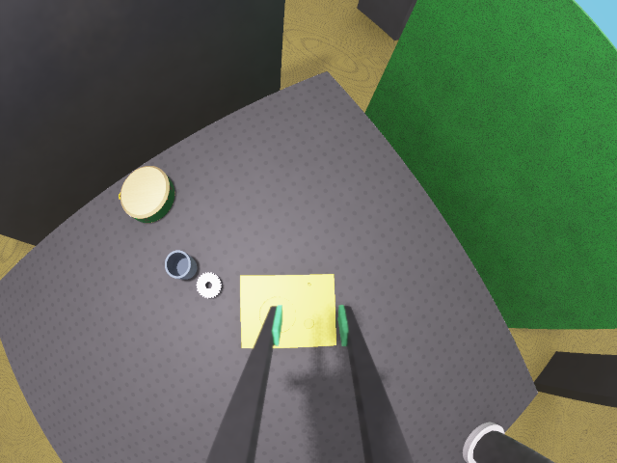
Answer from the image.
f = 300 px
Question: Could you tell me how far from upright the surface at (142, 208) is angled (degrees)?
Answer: 89

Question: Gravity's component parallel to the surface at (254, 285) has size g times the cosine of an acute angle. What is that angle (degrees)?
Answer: 90

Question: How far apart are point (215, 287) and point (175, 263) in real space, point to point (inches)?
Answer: 3

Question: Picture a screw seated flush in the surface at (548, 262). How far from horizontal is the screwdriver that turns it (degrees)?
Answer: 0

